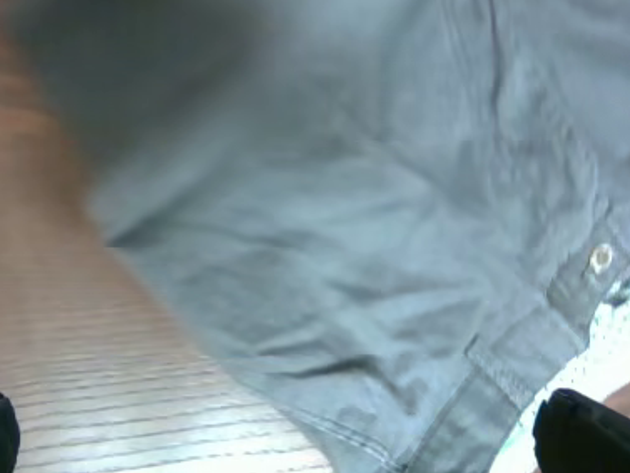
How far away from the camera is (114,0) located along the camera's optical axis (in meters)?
0.24

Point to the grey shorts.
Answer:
[410,178]

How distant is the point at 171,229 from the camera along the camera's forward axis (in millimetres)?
250

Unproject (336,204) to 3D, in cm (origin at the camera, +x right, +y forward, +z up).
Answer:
(1.0, 27.3, 1.6)

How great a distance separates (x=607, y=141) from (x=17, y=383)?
1.091ft

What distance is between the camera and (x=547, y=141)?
1.011ft

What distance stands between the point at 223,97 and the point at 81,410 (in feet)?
0.52

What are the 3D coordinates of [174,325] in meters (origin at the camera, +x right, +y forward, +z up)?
(-0.066, 0.250, -0.041)

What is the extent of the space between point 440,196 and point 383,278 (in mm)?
53

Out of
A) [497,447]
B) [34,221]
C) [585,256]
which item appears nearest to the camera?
[34,221]

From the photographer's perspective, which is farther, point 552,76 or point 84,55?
point 552,76

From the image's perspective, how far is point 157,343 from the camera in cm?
24.7

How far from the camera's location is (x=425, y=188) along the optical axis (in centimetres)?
28.6

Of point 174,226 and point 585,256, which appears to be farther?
point 585,256

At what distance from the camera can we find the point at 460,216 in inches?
11.49

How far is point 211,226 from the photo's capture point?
25.5 centimetres

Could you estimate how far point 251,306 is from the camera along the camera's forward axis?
0.851ft

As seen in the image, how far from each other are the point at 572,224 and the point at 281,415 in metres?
0.19
